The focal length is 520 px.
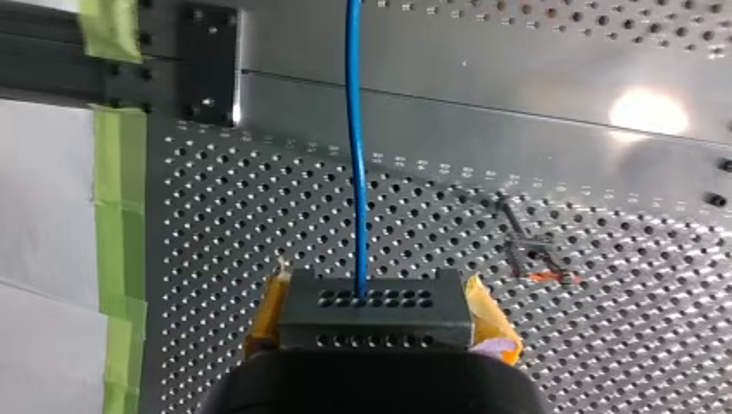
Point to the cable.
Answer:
(356, 173)

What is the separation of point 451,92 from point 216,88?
0.20m

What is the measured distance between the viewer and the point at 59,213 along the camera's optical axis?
0.51m

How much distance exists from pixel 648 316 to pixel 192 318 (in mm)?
435

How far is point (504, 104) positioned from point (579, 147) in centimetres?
7.2

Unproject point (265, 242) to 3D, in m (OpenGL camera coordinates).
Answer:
(-0.098, -0.020, -0.494)

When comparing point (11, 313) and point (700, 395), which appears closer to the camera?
point (700, 395)

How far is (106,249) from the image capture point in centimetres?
51.7

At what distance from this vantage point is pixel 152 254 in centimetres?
51.2

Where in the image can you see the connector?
(377, 309)

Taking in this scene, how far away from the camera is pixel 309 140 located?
1.512ft

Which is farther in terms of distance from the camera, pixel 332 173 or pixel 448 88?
pixel 332 173

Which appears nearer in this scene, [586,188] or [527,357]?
[586,188]

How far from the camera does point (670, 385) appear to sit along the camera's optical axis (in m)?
0.49

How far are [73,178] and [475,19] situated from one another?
0.39 m

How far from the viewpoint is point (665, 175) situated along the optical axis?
43.4 cm

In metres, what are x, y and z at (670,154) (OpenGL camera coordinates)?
(0.248, 0.055, -0.429)

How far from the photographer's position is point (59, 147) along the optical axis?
0.49 metres

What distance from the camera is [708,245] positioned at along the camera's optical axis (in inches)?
17.57
